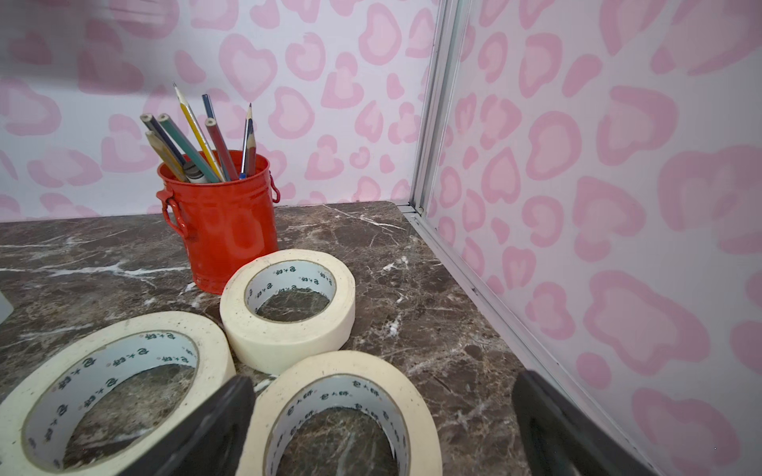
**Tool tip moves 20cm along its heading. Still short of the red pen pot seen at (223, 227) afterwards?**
No.

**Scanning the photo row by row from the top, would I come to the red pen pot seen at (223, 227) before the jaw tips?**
Yes.

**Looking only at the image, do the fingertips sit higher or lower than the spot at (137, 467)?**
The fingertips are higher in the image.

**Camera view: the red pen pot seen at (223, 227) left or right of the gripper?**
The red pen pot seen at (223, 227)? left.

